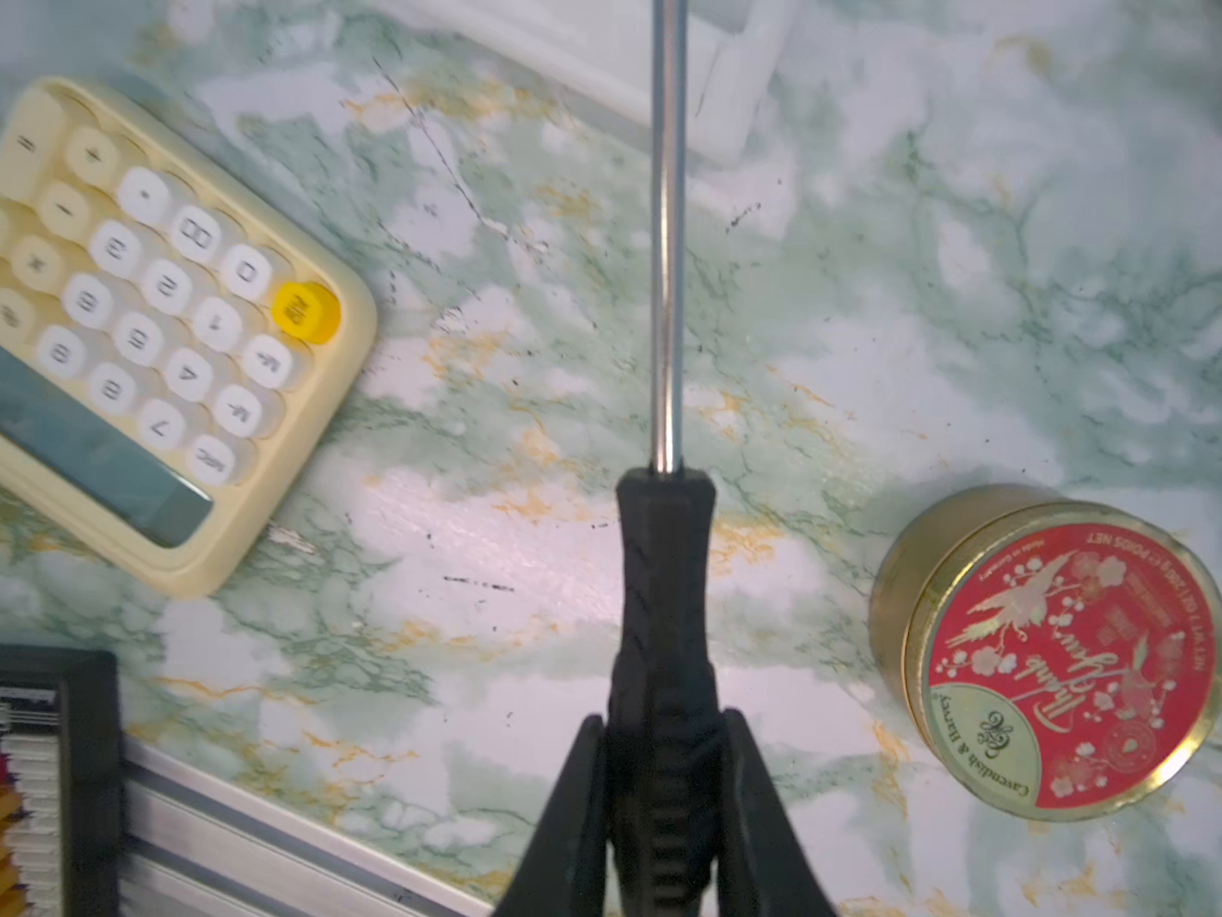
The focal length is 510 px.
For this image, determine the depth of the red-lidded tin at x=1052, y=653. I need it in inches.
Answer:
That's 6.4in.
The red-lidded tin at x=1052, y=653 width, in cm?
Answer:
My estimate is 9.5cm.
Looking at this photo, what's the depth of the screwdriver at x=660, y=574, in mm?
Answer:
Around 76mm.
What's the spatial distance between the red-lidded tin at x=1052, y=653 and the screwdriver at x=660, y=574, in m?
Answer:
0.159m or so.
